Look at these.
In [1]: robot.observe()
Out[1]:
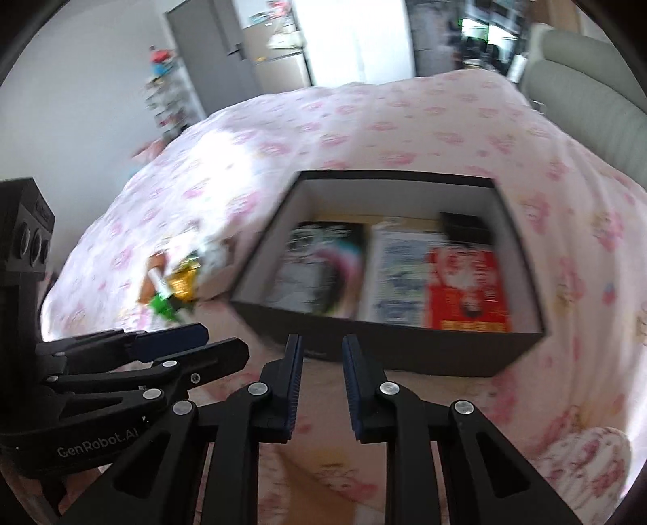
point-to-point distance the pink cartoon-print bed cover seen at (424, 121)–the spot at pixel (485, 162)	27 cm.
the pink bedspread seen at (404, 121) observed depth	61 cm.
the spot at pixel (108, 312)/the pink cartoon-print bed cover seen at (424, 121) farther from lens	The pink cartoon-print bed cover seen at (424, 121).
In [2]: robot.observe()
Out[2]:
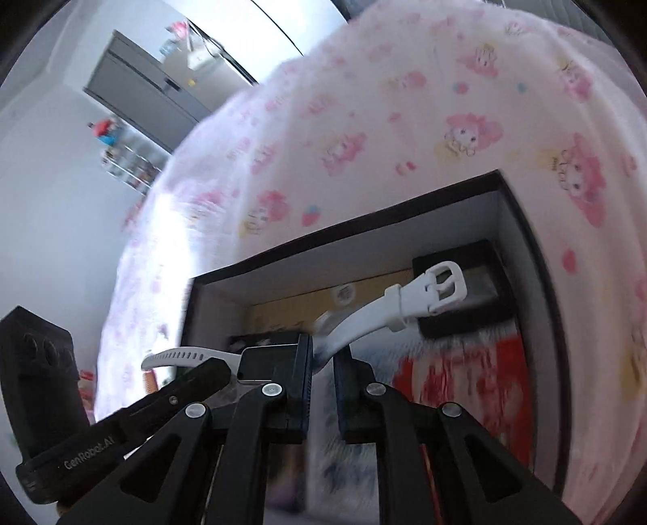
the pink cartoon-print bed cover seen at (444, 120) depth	25 cm.
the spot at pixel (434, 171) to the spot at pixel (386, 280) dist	14 cm.
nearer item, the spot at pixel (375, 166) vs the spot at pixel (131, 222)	The spot at pixel (375, 166).
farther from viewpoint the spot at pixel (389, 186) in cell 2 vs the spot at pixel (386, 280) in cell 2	The spot at pixel (389, 186) in cell 2.
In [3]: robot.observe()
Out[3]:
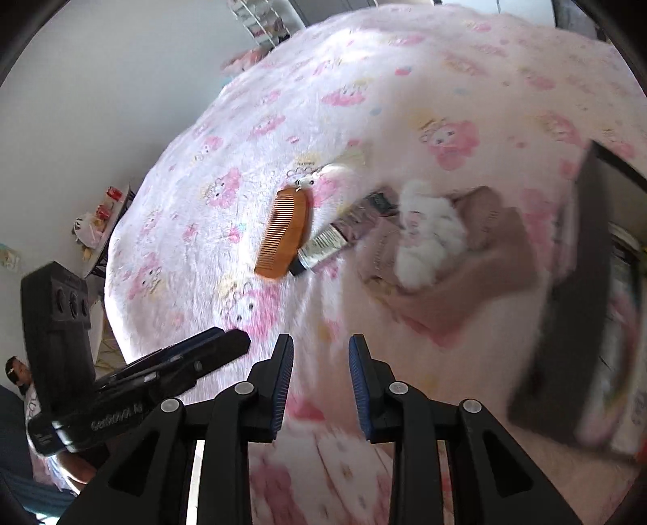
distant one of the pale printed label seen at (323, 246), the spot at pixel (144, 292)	The spot at pixel (144, 292).
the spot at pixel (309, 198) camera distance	29 cm.
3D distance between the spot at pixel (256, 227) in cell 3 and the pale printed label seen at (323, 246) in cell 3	10 cm.
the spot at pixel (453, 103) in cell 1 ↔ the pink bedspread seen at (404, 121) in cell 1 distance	25 cm.
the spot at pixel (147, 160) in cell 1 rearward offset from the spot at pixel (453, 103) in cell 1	100 cm.
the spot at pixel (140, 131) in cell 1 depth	165 cm.
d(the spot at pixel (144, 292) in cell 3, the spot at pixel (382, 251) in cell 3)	35 cm.
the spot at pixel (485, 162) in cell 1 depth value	42 cm.
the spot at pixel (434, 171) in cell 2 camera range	24 cm.
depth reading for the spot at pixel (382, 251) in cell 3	22 cm.
